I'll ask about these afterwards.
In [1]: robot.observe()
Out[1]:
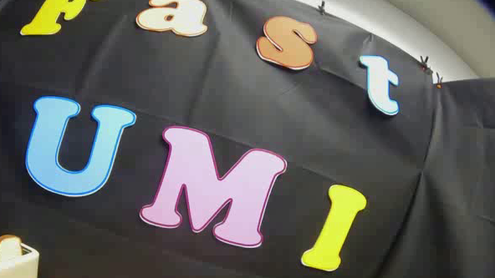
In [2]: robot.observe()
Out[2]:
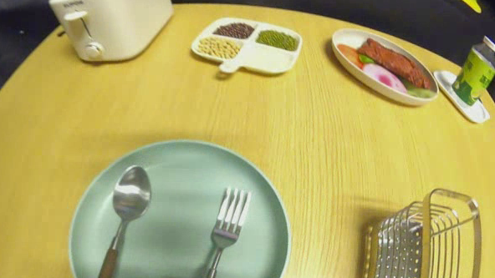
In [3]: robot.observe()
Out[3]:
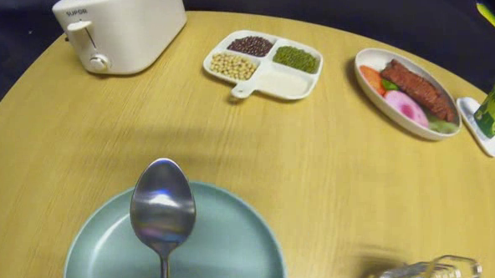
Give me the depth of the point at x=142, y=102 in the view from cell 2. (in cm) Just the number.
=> 34.8
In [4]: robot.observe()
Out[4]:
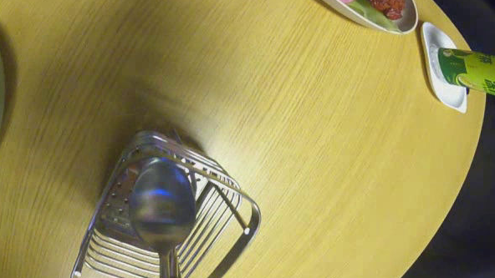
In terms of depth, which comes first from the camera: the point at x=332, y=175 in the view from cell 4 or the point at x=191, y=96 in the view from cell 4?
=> point at x=191, y=96 in the view from cell 4
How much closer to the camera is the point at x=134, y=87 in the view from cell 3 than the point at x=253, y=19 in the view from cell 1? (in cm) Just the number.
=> 48.9
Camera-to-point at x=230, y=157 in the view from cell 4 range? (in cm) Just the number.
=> 22.1
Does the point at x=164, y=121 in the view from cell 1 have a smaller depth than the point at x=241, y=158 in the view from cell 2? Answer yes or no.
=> No
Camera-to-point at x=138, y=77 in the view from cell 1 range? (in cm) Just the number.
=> 71.3
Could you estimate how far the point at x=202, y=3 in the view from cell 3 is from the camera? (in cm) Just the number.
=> 56.2
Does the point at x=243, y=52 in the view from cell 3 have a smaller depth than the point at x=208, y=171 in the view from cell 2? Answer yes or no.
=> No
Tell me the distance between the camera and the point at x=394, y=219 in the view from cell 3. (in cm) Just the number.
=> 26.0
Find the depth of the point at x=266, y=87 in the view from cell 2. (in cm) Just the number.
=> 37.7
